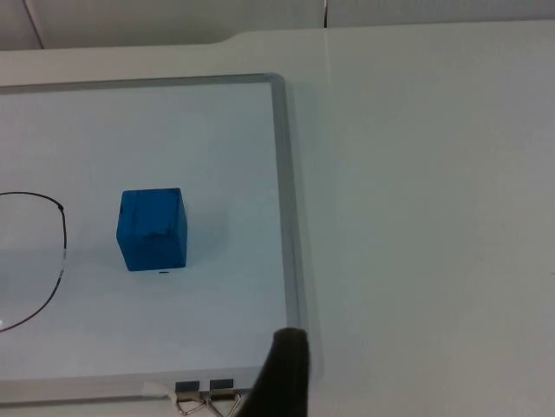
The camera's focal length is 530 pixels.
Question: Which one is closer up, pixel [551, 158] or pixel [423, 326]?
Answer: pixel [423, 326]

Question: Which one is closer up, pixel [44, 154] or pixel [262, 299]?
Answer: pixel [262, 299]

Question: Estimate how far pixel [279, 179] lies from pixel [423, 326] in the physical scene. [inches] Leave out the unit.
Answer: 7.8

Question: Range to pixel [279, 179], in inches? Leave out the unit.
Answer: 20.6

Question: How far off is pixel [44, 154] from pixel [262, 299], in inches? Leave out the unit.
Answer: 11.5

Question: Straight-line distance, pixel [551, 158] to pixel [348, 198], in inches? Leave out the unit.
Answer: 8.4

